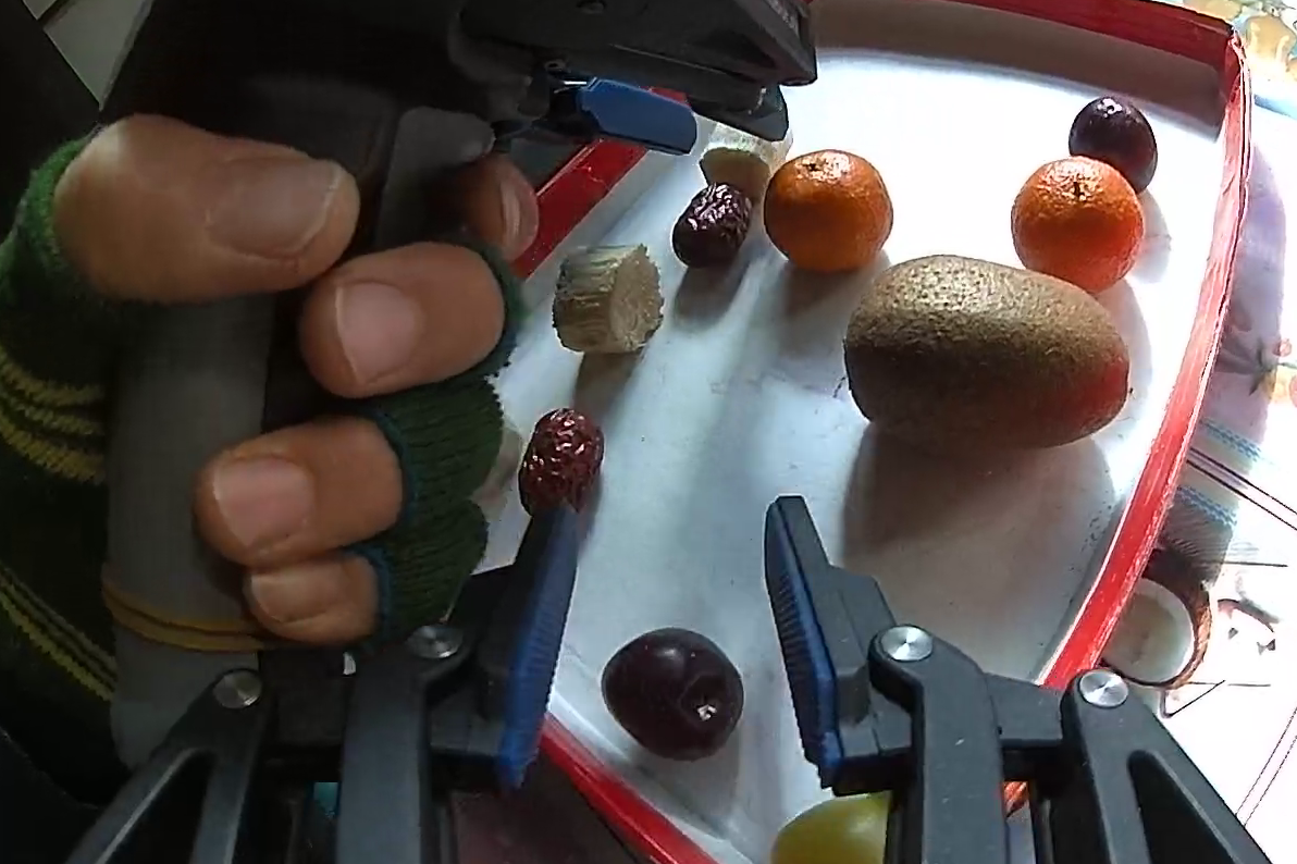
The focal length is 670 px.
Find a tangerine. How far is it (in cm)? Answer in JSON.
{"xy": [827, 205], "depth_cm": 16.9}
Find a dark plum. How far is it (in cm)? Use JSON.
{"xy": [670, 687], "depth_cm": 11.1}
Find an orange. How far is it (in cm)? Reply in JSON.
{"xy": [1075, 210], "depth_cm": 13.5}
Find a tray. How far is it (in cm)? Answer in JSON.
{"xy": [948, 77], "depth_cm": 22.6}
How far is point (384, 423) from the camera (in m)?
0.076
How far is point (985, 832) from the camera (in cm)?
4.6
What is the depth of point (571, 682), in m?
0.142
